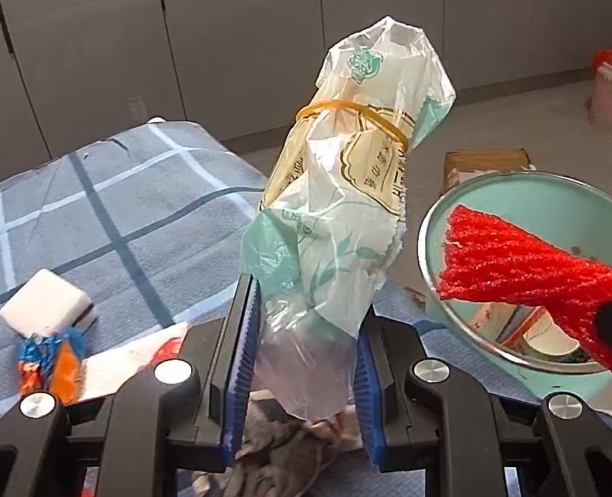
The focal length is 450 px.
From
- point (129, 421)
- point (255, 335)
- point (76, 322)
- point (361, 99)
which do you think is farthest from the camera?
point (76, 322)

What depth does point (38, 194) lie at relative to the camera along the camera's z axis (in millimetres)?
420

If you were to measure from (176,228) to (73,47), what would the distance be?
0.910m

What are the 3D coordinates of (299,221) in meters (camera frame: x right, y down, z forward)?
(-0.001, -0.006, 0.109)

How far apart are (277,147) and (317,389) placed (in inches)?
51.11

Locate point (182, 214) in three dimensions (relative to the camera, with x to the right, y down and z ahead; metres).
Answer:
(-0.107, -0.028, 0.379)

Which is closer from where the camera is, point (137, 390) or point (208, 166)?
point (137, 390)

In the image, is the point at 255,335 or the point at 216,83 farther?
the point at 216,83

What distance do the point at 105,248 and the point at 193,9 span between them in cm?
89.0

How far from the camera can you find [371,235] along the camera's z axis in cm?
10.6

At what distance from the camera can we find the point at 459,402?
0.239ft

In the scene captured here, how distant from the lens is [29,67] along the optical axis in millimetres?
947

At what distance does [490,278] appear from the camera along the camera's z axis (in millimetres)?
163

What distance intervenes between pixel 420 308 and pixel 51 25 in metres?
1.109

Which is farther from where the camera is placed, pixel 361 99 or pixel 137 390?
pixel 361 99

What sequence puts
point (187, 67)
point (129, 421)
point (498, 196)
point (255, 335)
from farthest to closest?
point (187, 67)
point (498, 196)
point (255, 335)
point (129, 421)

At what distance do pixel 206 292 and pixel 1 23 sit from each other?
105.7 cm

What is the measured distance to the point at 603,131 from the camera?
1.293 meters

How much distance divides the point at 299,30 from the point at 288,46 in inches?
2.15

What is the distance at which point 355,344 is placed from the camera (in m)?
0.103

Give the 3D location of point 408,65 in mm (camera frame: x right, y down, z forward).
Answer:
(39, -67, 155)

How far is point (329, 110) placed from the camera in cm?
13.9

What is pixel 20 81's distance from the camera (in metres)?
0.961
